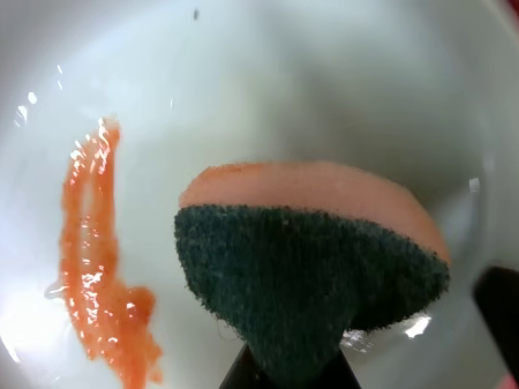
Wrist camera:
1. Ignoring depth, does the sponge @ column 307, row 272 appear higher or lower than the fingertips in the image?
Higher.
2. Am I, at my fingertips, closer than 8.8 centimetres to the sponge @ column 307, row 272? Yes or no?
Yes.
